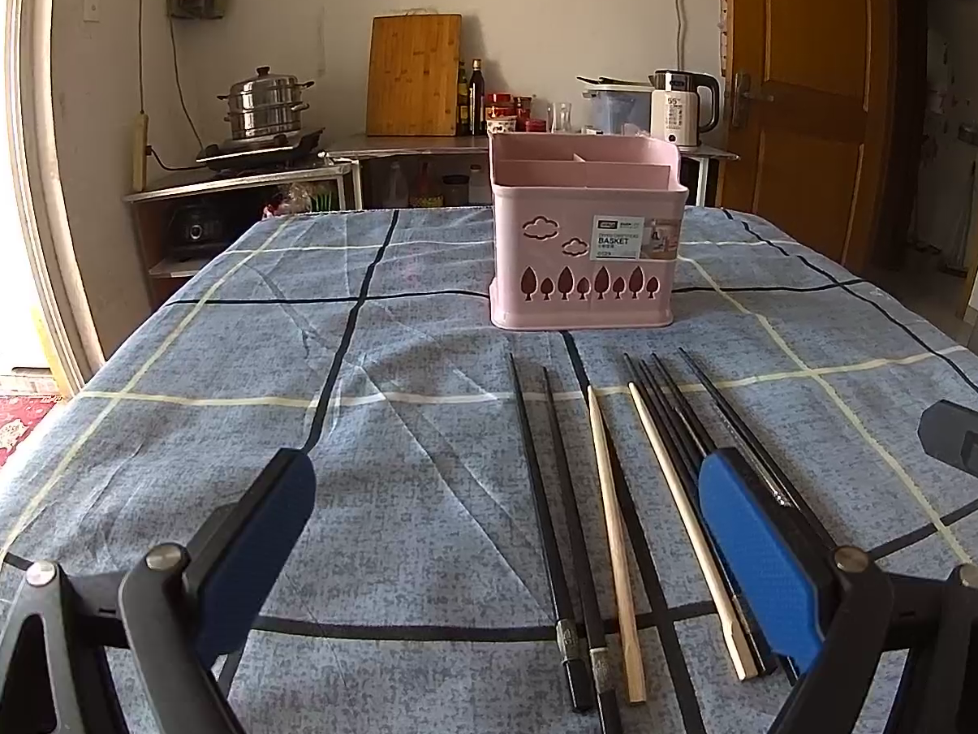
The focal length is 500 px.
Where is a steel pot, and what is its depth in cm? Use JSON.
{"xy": [265, 104], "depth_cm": 125.5}
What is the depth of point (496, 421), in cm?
27.4
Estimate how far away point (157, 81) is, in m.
1.194
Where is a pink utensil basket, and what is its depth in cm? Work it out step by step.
Location: (585, 209)
Endpoints: (495, 231), (679, 231)
Span in the image = 679 - 495 = 184 px
Physical span: about 13.8 cm
Distance from the camera = focal length * physical span / span in the image = 500 * 13.8 / 184 = 37.5 cm
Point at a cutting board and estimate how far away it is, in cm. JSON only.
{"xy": [414, 49], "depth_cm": 149.0}
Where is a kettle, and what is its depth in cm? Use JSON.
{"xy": [675, 100], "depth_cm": 125.9}
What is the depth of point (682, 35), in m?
1.576
